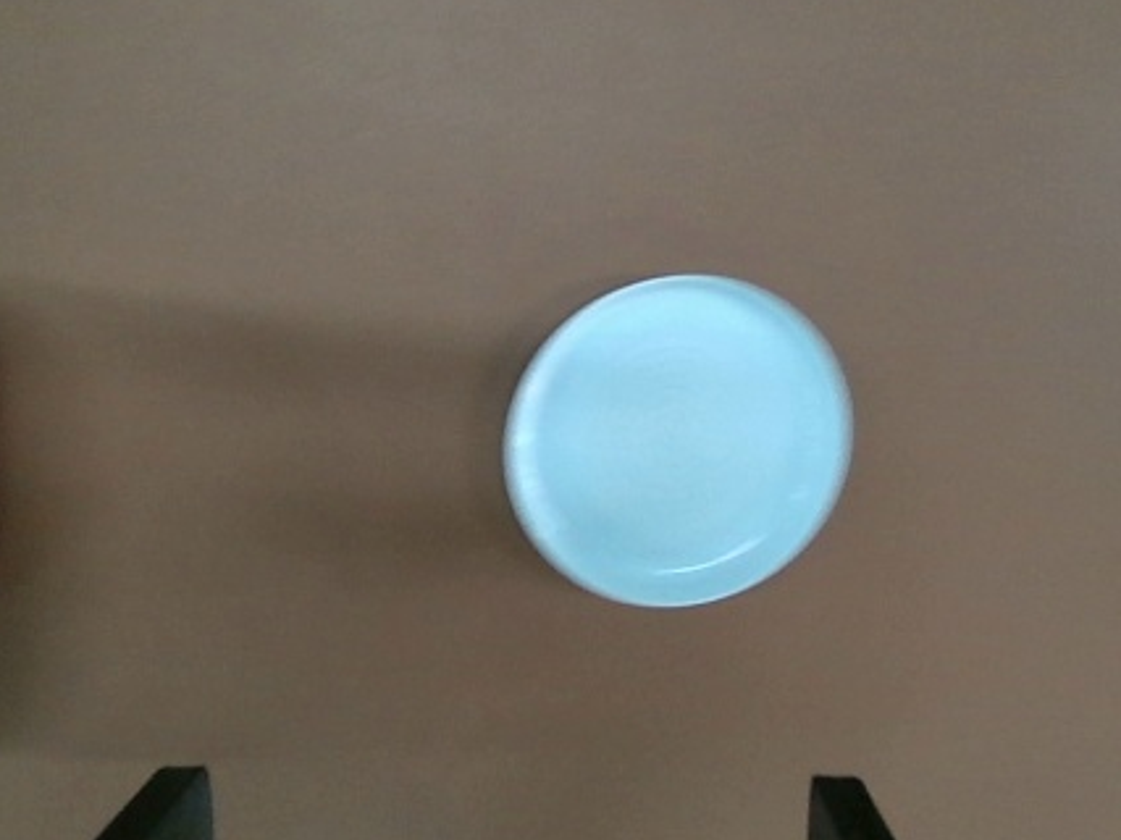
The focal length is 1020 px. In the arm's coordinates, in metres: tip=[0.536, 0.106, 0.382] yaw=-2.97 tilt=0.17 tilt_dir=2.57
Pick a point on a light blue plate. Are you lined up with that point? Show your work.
Light blue plate: pixel (676, 431)
Where the gripper would land: (468, 379)
Offset right in the picture ≈ 0.113 m
Offset up in the picture ≈ -0.034 m
Picture right, in the arm's axes = (cos(yaw), sin(yaw)) = (cos(-2.97), sin(-2.97)) = (-0.985, -0.171)
Picture up, in the arm's axes = (-sin(yaw), cos(yaw)) = (0.171, -0.985)
Move = offset right × picture right + offset up × picture up = 0.113 × (-0.985, -0.171) + (-0.034) × (0.171, -0.985) = (-0.117, 0.014) m
Goal = tip + move = (0.536, 0.106) + (-0.117, 0.014) = (0.419, 0.120) m
Distance to move = √((-0.117)² + 0.014²) = 0.118 m
Lined up (within 0.02 m)? 0.118 ≥ 0.02, so no
